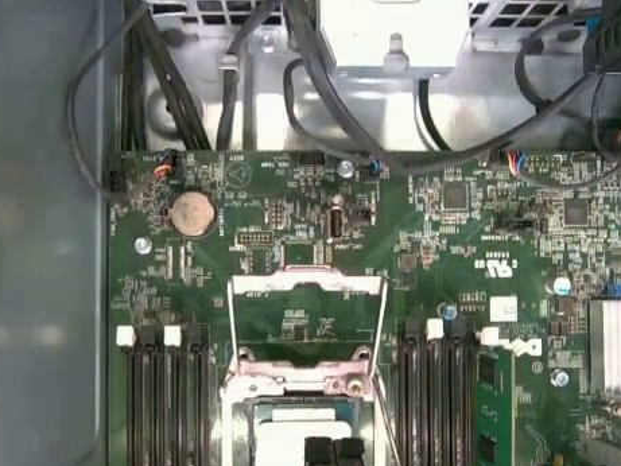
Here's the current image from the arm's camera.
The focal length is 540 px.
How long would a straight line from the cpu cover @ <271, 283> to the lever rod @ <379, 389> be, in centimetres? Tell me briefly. Roughly 6.8 centimeters in a straight line.
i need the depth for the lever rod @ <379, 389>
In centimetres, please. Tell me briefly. Estimated at 23.8 centimeters.
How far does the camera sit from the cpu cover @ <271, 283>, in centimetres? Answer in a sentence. I'd estimate 24.5 centimeters.
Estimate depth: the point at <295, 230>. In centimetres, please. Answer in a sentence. The depth is 25.0 centimeters.
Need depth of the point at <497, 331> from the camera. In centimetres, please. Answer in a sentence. It's about 23.0 centimeters away.
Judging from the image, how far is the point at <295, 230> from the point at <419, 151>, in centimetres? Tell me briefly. Estimated: 6.9 centimeters.
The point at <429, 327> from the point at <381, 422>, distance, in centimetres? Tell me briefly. About 5.1 centimeters, straight-line.
